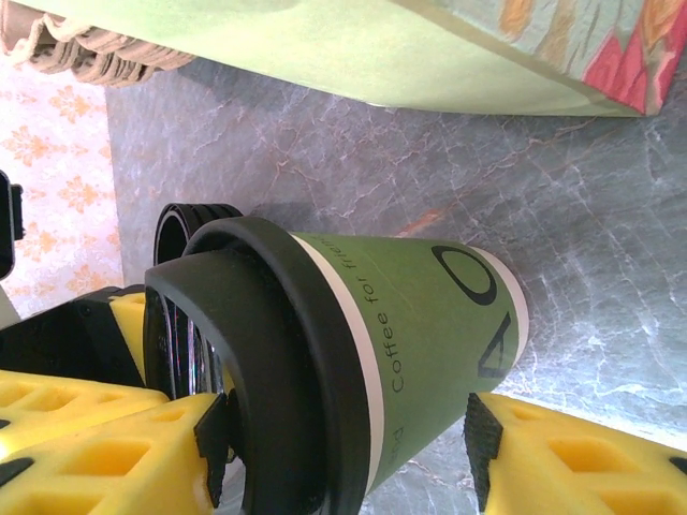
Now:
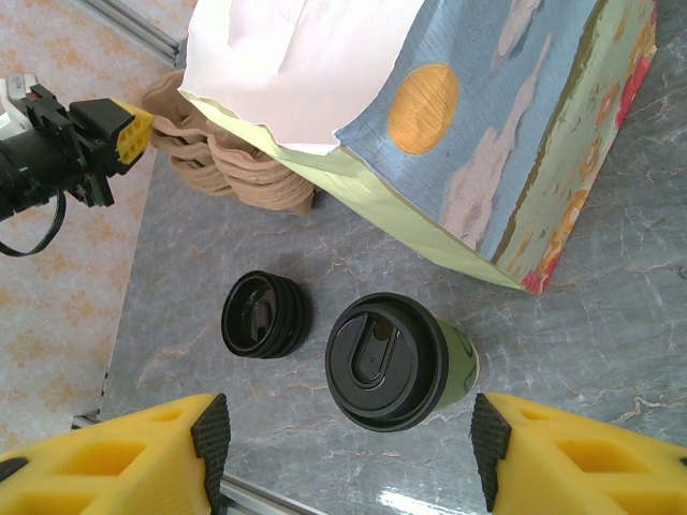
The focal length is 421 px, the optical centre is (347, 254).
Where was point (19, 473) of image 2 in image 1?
on the gripper
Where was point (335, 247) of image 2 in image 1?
[275, 137]
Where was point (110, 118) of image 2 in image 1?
out of view
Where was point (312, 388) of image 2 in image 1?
hidden
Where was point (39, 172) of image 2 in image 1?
out of view
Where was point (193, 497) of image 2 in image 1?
on the gripper
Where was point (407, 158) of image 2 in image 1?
out of view
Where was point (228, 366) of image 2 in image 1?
hidden
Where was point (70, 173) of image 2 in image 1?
out of view
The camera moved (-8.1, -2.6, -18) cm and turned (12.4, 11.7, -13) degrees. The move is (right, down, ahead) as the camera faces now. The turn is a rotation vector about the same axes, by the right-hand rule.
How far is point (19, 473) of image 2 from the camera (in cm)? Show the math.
Match in image 1: it moves with the camera, so can't triangulate
Depth by eye ≈ 6.1 cm
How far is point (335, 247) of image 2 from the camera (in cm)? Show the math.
Match in image 1: (275, 137)
Lens distortion: small
Corrected for the turn = (275, 137) rotated by (-12.4, -11.7, 13) degrees = (206, 204)
Parallax in x = 206 - 335 = -129 px
Pixels from centre = 206 - 347 = -141 px
Depth = (focal length × move right - pixels from centre × move ahead) / parallax = (421 × (-8.1) - (-141) × (-18)) / (-129) = (-3410.1 - 2538) / (-129) = -5948.1 / (-129) = 46.1 cm
